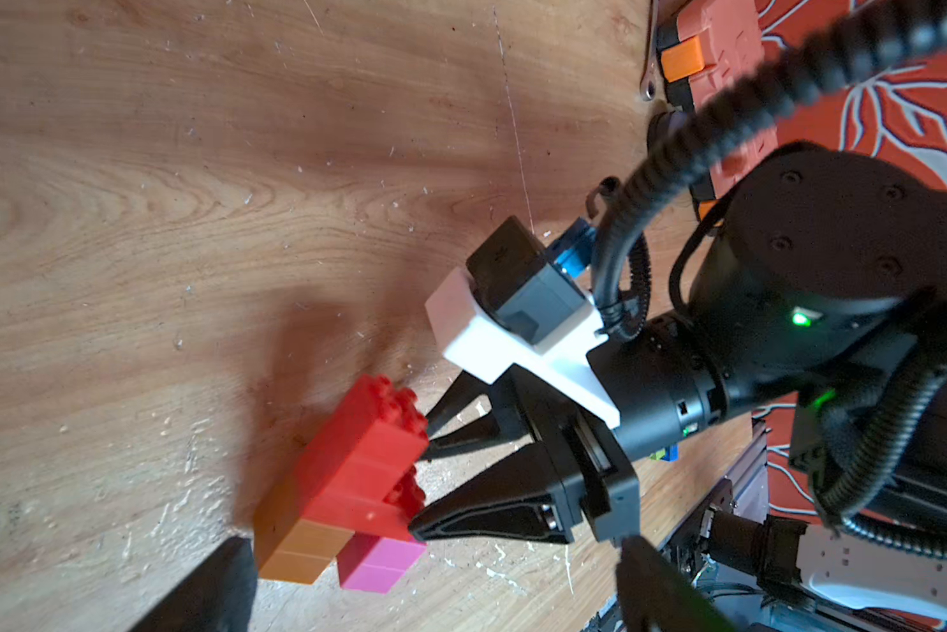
Which side of the frame should the red lego bricks be slid toward to align with the gripper?
A. left
B. right
B
is the claw on the right of the pink brick at x=377, y=560?
A. No
B. Yes
B
Does moving the gripper forward 3 centimetres result in the fingertips stopping short of the red lego bricks?
A. No
B. Yes
B
